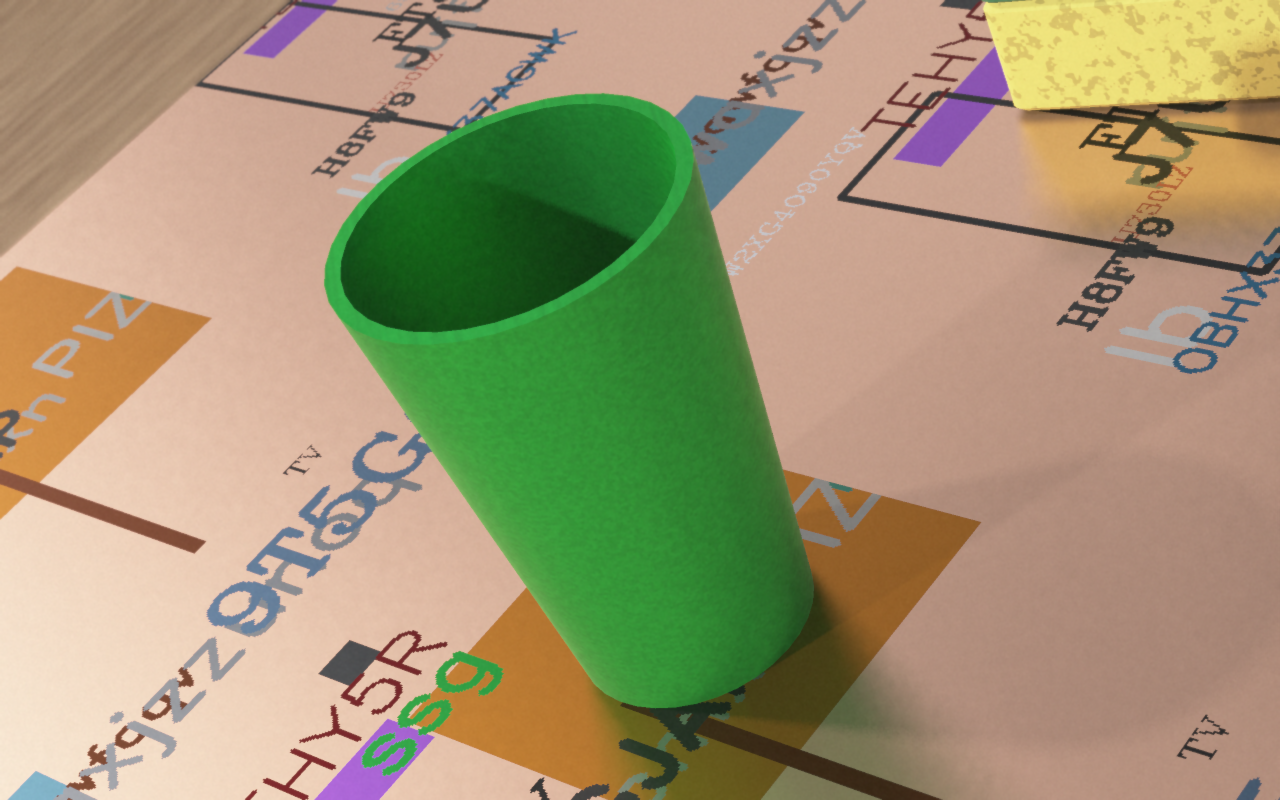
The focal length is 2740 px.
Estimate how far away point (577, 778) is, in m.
0.49
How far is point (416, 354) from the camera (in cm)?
44.2
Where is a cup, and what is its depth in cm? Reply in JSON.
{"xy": [587, 385], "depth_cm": 44.5}
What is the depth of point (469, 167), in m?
0.49
